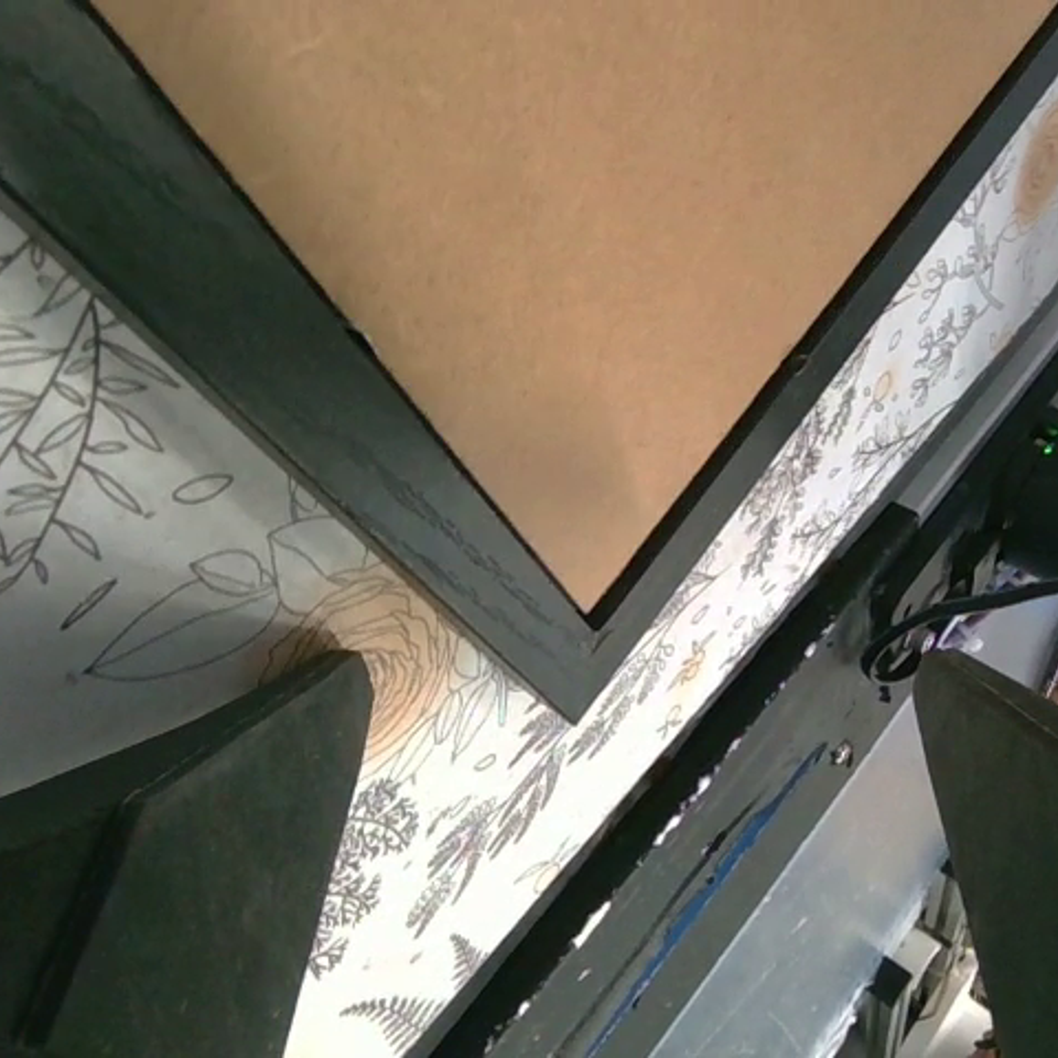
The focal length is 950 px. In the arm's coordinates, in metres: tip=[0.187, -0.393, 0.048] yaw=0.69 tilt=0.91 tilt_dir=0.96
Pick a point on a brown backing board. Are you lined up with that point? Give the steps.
Brown backing board: pixel (580, 192)
Going straight down, the gripper lands at: (547, 601)
Offset right in the picture: about 0.015 m
Offset up in the picture: about 0.064 m
Picture right, in the arm's axes = (cos(yaw), sin(yaw)) = (cos(0.69), sin(0.69)) = (0.771, 0.637)
Picture up, in the arm's axes = (-sin(yaw), cos(yaw)) = (-0.637, 0.771)
Move = offset right * picture right + offset up * picture up = 0.015 * (0.771, 0.637) + 0.064 * (-0.637, 0.771) = (-0.029, 0.059) m
Target = tip + move = (0.187, -0.393) + (-0.029, 0.059) = (0.158, -0.334) m
Length of the move = sqrt((-0.029)^2 + 0.059^2) = 0.066 m
Lined up (within 0.02 m)? 0.066 >= 0.02, so no
